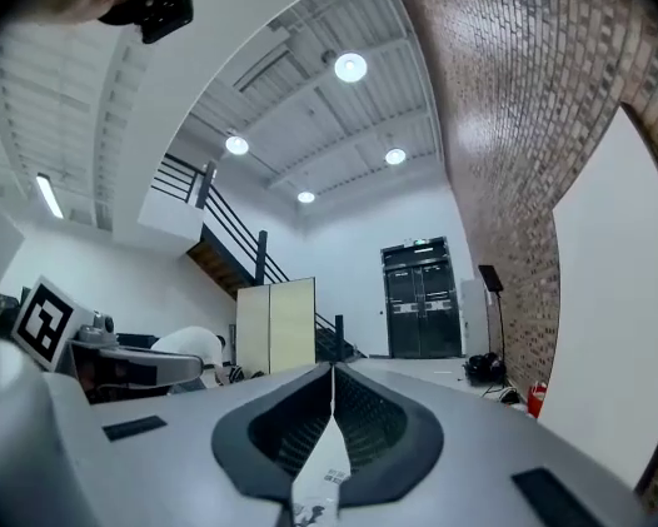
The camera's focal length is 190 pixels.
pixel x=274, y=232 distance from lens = 6.2 meters
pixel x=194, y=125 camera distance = 3.8 meters
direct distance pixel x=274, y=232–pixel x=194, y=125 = 3.9 meters
